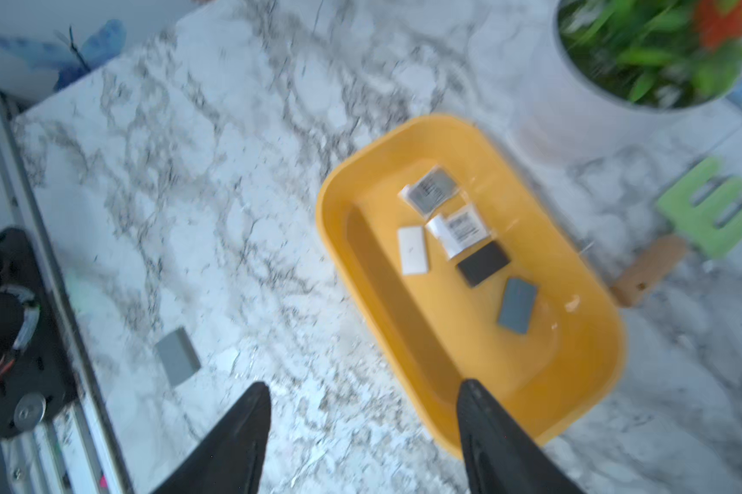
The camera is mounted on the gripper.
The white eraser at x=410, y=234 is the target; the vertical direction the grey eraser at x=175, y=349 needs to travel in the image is up.
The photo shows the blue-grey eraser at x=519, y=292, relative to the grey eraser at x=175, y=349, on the right.
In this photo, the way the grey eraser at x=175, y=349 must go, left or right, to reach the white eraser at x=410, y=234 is right.
